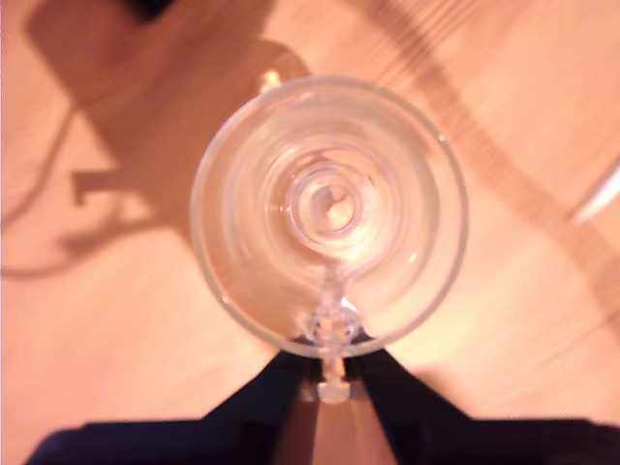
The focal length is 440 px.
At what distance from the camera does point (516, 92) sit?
10.50 inches

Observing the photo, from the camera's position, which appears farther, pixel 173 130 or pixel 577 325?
pixel 577 325

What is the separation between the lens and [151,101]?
261 mm

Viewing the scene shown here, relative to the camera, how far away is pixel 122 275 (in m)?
0.27

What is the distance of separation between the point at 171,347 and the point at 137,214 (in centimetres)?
8.5

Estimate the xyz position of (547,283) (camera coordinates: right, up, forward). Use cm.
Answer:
(14.4, -2.7, 28.0)

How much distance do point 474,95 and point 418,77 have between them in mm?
35

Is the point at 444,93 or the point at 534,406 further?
the point at 534,406

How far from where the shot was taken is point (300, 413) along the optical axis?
0.314 feet

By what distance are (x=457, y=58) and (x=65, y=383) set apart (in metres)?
0.31

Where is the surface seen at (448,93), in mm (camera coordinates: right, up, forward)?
(77, 90, 266)

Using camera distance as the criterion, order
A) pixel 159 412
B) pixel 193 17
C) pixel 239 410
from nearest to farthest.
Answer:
pixel 239 410, pixel 193 17, pixel 159 412

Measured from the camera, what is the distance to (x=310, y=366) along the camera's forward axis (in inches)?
4.15

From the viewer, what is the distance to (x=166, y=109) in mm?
262

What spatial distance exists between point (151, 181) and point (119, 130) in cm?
3.5

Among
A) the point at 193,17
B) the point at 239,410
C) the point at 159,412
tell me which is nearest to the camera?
the point at 239,410

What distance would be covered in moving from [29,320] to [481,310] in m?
0.28

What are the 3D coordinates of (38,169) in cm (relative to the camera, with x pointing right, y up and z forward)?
(-16.9, 4.3, 26.3)

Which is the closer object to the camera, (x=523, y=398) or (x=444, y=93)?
(x=444, y=93)

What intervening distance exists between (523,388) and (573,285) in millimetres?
74

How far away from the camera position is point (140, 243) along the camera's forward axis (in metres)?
0.27

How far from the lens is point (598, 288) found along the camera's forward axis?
11.09 inches

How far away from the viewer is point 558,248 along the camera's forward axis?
27.8cm
